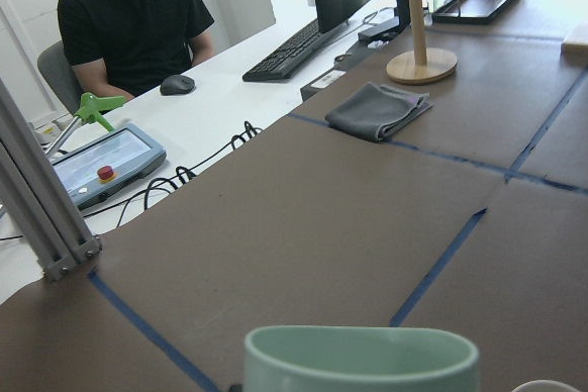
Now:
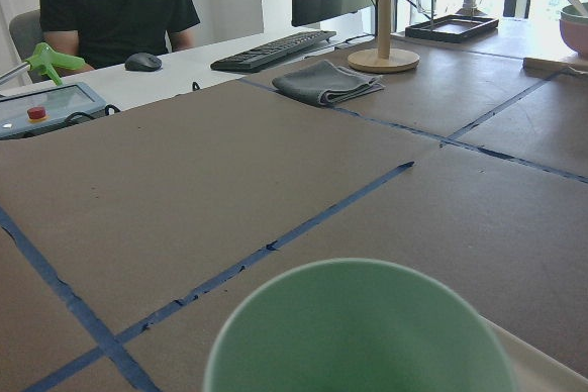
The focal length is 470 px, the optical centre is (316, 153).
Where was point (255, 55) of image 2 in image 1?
[282, 59]
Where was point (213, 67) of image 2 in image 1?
[245, 79]
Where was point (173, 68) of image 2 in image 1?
[205, 85]
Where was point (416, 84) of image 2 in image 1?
[461, 95]
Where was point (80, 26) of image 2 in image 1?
[104, 53]
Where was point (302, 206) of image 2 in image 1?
[400, 278]
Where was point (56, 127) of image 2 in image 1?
[125, 183]
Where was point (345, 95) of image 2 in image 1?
[398, 124]
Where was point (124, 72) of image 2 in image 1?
[161, 97]
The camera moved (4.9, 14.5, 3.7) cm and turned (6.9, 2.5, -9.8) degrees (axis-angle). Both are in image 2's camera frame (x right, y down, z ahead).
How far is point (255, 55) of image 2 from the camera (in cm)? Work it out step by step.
Match in image 1: (282, 59)
Lens distortion: small
Corrected for the turn = (282, 59) rotated by (-6.9, -2.5, 9.8) degrees = (274, 110)
Shift in y = 110 - 55 = 55 px
Pixels from centre = 110 - 153 = -43 px
Depth = (focal length * move down - pixels from centre * move ahead) / shift = (470 * 14.5 - (-43) * 3.7) / 55 = (6815 - (-159.1)) / 55 = 6974.1 / 55 = 126.8 cm
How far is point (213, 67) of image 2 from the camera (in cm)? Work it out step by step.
Match in image 1: (245, 79)
Lens distortion: small
Corrected for the turn = (245, 79) rotated by (-6.9, -2.5, 9.8) degrees = (234, 123)
Shift in y = 123 - 67 = 56 px
Pixels from centre = 123 - 153 = -30 px
Depth = (focal length * move down - pixels from centre * move ahead) / shift = (470 * 14.5 - (-30) * 3.7) / 56 = (6815 - (-111)) / 56 = 6926 / 56 = 123.7 cm
